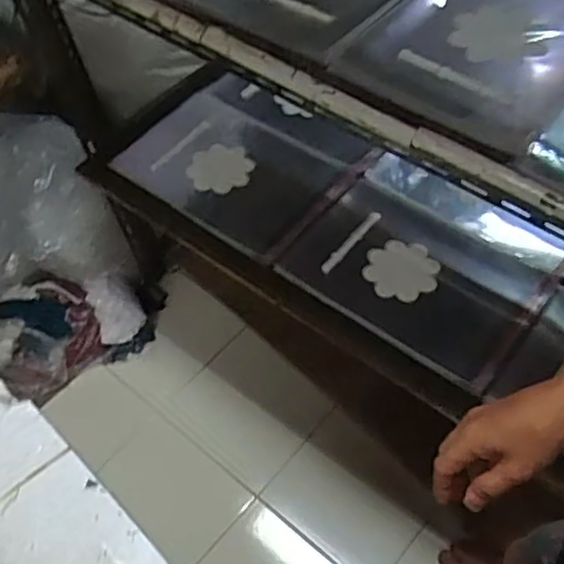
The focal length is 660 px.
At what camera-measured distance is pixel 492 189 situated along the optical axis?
2.268ft

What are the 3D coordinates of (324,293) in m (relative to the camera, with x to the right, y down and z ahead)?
(0.070, 0.020, 1.072)

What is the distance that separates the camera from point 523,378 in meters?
0.965

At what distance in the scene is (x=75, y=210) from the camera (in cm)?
136.9

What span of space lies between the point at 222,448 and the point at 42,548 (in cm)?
91.9

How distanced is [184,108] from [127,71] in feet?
1.017

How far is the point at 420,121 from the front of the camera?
722 millimetres

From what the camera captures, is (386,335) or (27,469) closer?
(27,469)

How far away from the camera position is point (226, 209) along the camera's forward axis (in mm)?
1206

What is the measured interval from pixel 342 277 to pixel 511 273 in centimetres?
27.4

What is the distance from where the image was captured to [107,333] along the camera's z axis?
1.584 meters

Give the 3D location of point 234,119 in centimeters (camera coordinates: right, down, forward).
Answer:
(-9.1, -31.8, 133.5)

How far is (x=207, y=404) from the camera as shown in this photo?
1492 mm

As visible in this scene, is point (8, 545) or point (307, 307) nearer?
point (8, 545)

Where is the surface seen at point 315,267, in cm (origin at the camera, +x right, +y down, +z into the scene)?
(5.7, -2.4, 110.2)

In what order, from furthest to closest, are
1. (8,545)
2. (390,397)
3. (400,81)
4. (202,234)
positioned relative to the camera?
(390,397) > (202,234) > (400,81) > (8,545)

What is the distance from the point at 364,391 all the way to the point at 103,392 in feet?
1.950

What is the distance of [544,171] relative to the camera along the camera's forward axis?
66.4 cm

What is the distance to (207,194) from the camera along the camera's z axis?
121.9 cm

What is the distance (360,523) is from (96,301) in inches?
30.94

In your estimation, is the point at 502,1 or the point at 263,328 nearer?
the point at 502,1

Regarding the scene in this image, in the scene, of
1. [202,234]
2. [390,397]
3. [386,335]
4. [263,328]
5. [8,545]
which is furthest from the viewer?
[263,328]

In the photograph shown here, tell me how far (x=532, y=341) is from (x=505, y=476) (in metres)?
0.552
